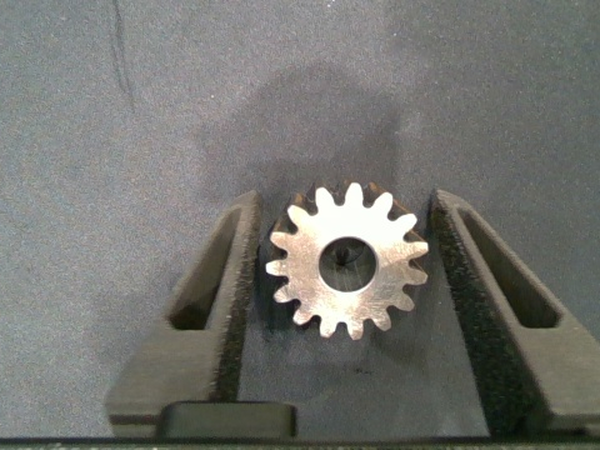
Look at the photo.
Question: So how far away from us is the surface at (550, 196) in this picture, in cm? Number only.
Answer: 12.3

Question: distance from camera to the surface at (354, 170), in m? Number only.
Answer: 0.123

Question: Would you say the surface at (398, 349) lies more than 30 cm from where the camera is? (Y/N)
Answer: N

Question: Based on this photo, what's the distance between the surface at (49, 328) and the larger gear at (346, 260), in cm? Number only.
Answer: 10.4

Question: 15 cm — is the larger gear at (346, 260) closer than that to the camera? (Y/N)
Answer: Y

